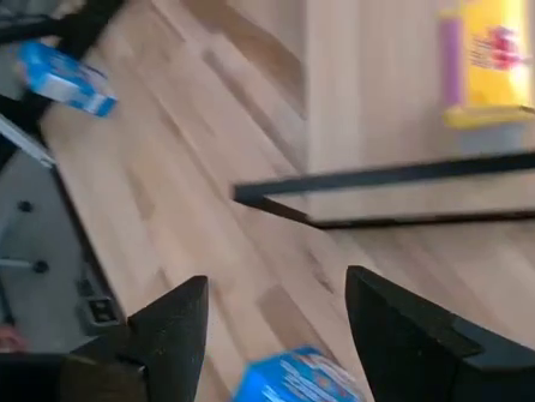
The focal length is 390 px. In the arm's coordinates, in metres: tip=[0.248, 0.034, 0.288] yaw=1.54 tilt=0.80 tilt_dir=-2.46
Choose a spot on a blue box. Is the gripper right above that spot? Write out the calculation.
Blue box: at (299, 390)
Spot straight below the gripper: (435, 295)
Offset right in the image ≈ -0.089 m
Offset up in the image ≈ -0.074 m
Image right, in the arm's axes = (cos(yaw), sin(yaw)) = (cos(1.54), sin(1.54)) = (0.031, 1.000)
Image up, in the arm's axes = (-sin(yaw), cos(yaw)) = (-1.000, 0.031)
Move = offset right × image right + offset up × image up = -0.089 × (0.031, 1.000) + (-0.074) × (-1.000, 0.031) = (0.071, -0.091) m
Target = tip + move = (0.248, 0.034) + (0.071, -0.091) = (0.319, -0.057) m
Length of the move = √(0.071² + (-0.091)²) = 0.115 m
Lined up (within 0.02 m)? 0.115 ≥ 0.02, so no
